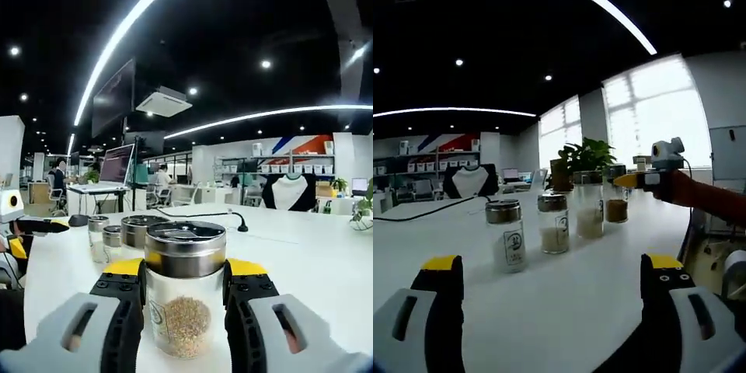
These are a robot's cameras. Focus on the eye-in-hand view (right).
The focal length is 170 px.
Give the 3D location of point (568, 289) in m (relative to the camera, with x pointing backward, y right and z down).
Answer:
(-0.142, 0.010, 0.105)

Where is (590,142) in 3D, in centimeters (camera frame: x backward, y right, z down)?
(-102.7, 20.1, -28.5)

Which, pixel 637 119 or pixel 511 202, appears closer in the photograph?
pixel 511 202

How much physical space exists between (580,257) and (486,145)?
5.425 metres

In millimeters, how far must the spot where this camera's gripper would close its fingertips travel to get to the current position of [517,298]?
67

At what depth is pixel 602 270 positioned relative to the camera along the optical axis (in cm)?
17.6

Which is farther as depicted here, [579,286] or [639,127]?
[639,127]

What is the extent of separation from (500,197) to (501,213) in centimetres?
90.2

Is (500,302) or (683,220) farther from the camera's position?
(683,220)

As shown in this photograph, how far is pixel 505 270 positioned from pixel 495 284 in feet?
0.092

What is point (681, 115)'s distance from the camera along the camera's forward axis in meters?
1.654

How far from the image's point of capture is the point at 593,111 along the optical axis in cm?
287.5

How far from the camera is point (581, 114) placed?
3.150 meters

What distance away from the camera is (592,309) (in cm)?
11.0

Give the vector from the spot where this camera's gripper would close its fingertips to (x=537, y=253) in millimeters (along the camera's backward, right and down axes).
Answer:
(-112, -26, 52)

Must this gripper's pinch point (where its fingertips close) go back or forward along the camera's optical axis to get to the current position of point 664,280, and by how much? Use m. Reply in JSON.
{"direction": "back", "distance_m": 0.060}

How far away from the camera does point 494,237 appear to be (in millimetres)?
172

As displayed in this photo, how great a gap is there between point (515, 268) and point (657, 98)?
2.724 meters

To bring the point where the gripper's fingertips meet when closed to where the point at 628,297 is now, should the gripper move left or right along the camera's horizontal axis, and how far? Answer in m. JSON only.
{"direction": "right", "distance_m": 0.073}

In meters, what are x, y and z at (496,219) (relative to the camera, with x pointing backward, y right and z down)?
(-0.170, -0.070, 0.037)

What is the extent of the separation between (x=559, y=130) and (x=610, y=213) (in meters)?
3.748

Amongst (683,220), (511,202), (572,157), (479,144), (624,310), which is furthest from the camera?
(479,144)

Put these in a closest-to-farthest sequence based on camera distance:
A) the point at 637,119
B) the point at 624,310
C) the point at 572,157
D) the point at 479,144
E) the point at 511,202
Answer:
1. the point at 624,310
2. the point at 511,202
3. the point at 572,157
4. the point at 637,119
5. the point at 479,144

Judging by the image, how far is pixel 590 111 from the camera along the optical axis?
2959mm

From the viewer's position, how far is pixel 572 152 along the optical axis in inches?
41.89

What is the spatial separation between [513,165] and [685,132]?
5.020 metres

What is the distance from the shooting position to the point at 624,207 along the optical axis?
0.333 metres
